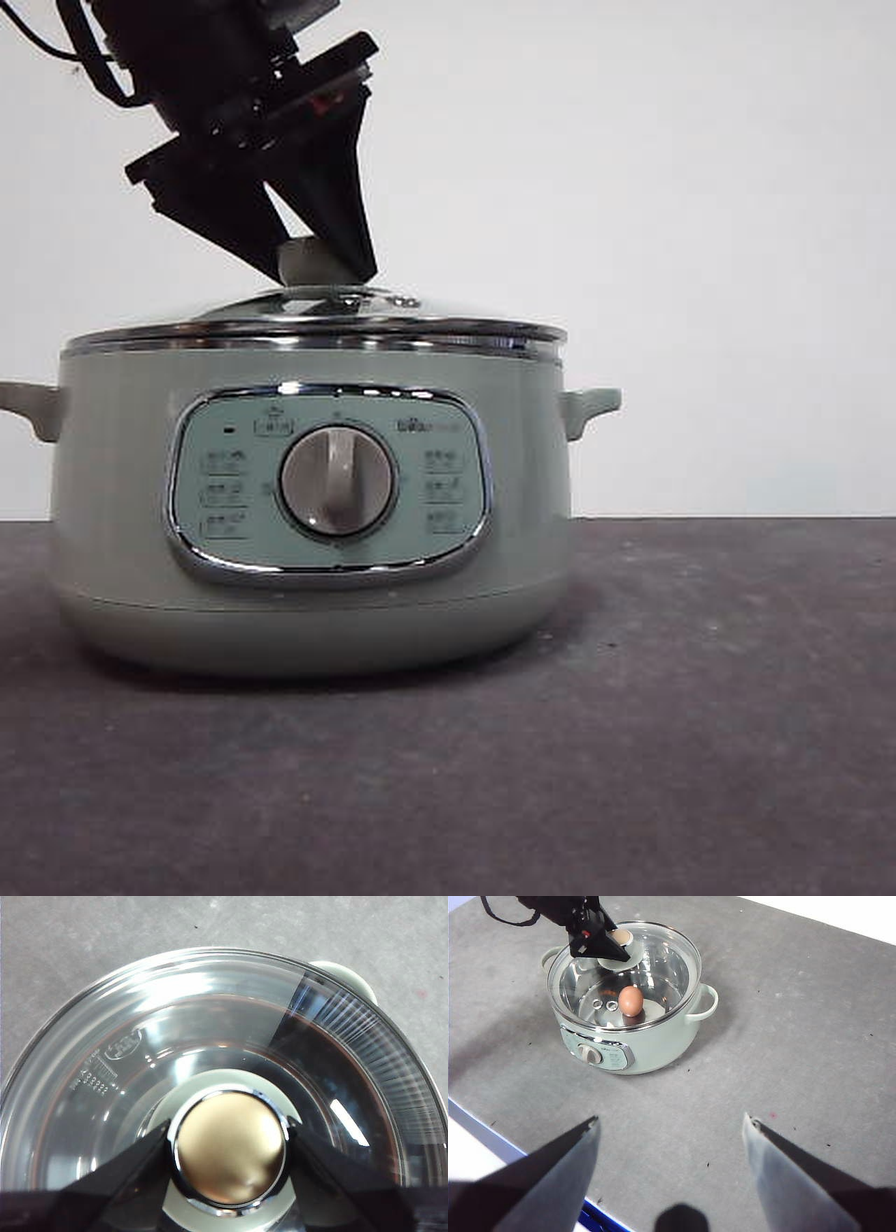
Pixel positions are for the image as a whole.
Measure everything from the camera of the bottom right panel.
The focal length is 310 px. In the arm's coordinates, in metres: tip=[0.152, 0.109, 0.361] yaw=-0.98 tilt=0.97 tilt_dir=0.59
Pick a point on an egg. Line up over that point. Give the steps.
Egg: at (631, 1001)
Where the gripper would land: (673, 1230)
Offset right in the picture ≈ -0.073 m
Offset up in the picture ≈ 0.320 m
Picture right, in the arm's axes = (cos(yaw), sin(yaw)) = (cos(-0.98), sin(-0.98)) = (0.557, -0.830)
Picture up, in the arm's axes = (-sin(yaw), cos(yaw)) = (0.830, 0.557)
Move = offset right × picture right + offset up × picture up = -0.073 × (0.557, -0.830) + 0.320 × (0.830, 0.557) = (0.225, 0.239) m
New position = tip + move = (0.152, 0.109) + (0.225, 0.239) = (0.377, 0.348) m
Distance to move = √(0.225² + 0.239²) = 0.328 m
Lined up to begin with (within 0.02 m)? 0.328 ≥ 0.02, so no
